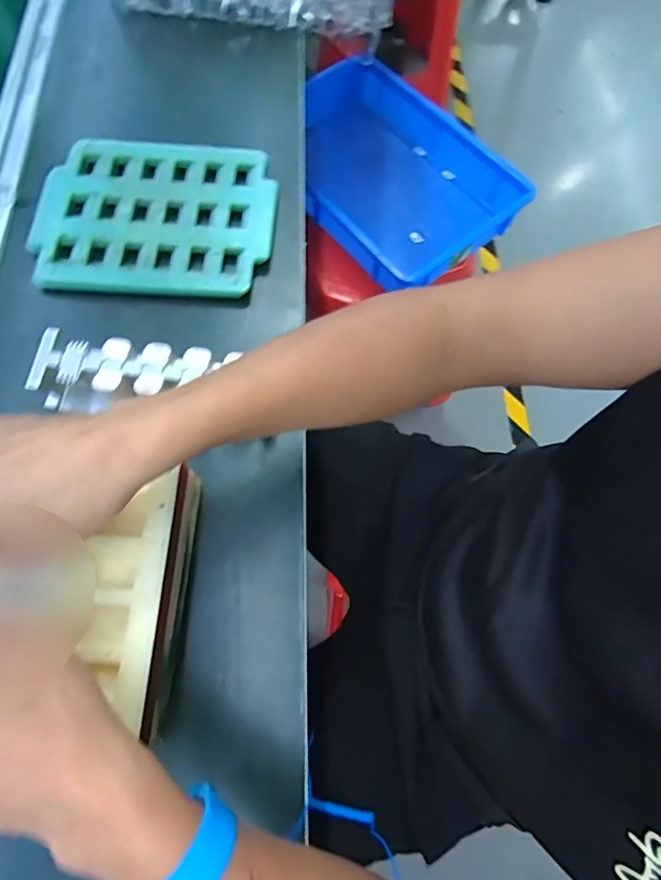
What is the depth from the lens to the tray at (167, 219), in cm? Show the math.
Edges: (33, 214), (274, 227)
Actual span parallel to the image plane ≈ 24.4 cm
Span in pixels = √((274 − 33)² + (227 − 214)²) = 241 px
Focal length ≈ 480 px
Depth = focal length × actual span ÷ span in pixels = 480 × 24.4 ÷ 241 = 48.6 cm
